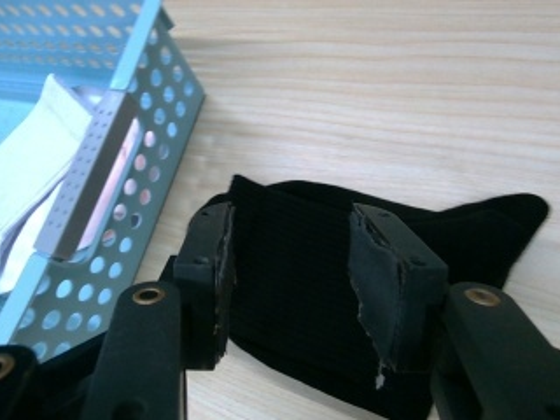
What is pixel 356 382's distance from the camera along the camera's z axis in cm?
17.9

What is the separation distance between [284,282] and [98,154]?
10.9cm

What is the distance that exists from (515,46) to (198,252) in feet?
0.749

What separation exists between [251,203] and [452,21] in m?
0.164

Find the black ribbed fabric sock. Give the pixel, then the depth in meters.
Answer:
(300, 289), 0.196 meters

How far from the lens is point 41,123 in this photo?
0.260 m

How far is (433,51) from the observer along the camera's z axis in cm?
23.0

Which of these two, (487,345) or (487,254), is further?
(487,254)

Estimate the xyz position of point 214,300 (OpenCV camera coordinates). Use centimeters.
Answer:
(-1.3, 1.7, 7.3)

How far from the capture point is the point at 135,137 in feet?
0.682

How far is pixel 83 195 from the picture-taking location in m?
0.158

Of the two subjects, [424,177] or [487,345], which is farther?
[424,177]

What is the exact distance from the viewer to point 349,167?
220 mm

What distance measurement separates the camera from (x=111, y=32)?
230mm

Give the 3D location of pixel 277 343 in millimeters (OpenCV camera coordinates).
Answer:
(-2, 67, 191)

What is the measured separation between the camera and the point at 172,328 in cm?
6.0

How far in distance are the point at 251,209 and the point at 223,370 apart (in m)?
0.087
